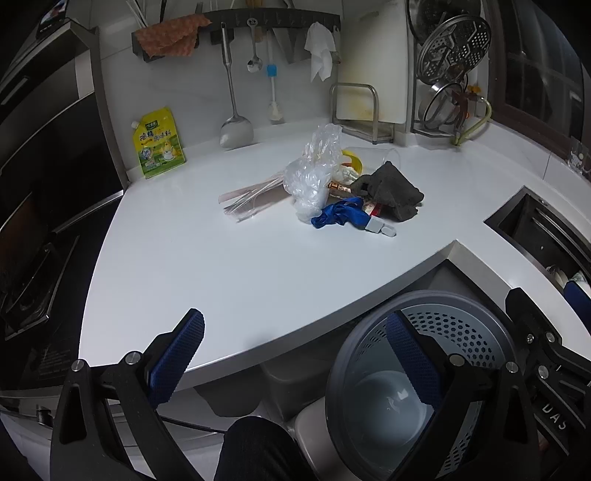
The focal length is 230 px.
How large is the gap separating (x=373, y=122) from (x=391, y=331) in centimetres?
57.0

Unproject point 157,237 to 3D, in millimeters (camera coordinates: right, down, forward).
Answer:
(-203, -6, 291)

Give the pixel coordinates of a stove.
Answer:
(29,288)

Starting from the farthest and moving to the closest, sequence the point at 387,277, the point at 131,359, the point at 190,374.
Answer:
the point at 387,277 → the point at 190,374 → the point at 131,359

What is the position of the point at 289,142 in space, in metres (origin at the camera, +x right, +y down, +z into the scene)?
(-0.018, -0.278, 0.599)

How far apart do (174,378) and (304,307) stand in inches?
5.31

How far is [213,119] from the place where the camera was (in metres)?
0.541

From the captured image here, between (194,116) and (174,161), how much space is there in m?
0.138

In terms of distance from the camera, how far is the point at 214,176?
441 millimetres

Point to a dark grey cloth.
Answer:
(392, 188)

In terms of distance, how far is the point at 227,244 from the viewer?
0.872ft

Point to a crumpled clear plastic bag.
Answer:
(314, 177)

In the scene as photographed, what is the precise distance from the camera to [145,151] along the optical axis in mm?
476

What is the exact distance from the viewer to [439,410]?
0.136 ft

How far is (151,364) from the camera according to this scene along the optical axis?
0.061 metres

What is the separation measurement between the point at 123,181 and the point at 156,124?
0.175 m

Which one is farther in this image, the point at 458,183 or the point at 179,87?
the point at 179,87

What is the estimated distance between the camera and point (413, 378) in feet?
0.240

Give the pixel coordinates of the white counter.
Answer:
(220, 259)

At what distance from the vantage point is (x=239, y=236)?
277mm

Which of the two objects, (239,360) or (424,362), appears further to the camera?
(239,360)

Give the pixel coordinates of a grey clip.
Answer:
(374, 225)

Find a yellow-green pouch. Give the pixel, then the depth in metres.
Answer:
(159, 143), 0.490 metres
